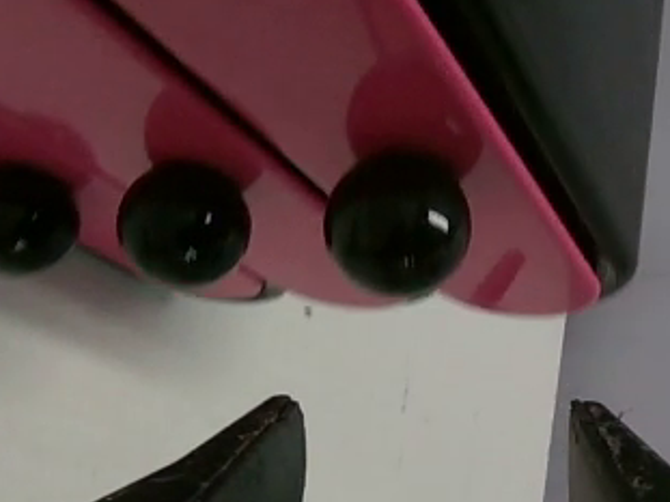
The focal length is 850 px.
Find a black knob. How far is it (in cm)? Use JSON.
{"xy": [397, 212], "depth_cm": 16.7}
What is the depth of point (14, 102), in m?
0.18
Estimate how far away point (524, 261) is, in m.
0.22
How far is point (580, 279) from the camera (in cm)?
22.3
